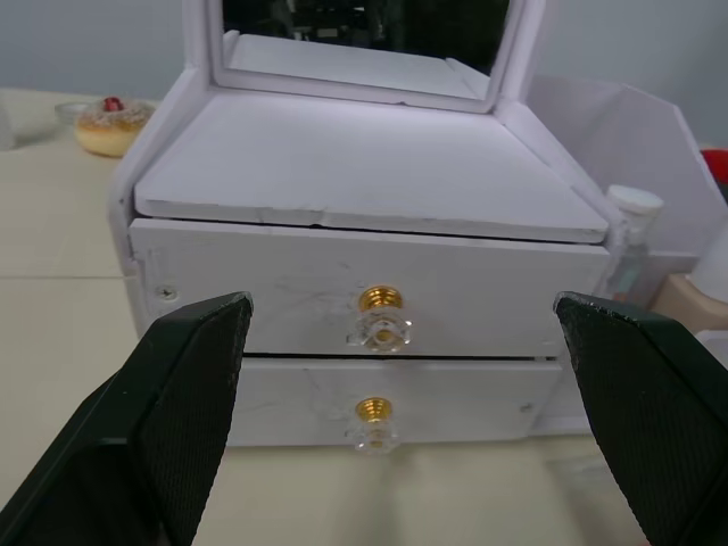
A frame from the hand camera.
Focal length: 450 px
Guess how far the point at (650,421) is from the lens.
roughly 6.9 centimeters
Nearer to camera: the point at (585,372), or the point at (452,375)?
the point at (585,372)
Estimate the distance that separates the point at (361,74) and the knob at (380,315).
roughly 17.6 centimeters
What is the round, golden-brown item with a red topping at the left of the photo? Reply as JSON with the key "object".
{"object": "doughnut"}
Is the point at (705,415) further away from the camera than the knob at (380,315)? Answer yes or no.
no
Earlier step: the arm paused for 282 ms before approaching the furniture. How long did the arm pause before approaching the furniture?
282 ms
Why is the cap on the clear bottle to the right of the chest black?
It isn't black; the cap is white.
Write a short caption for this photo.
Gripper facing a small white vanity chest
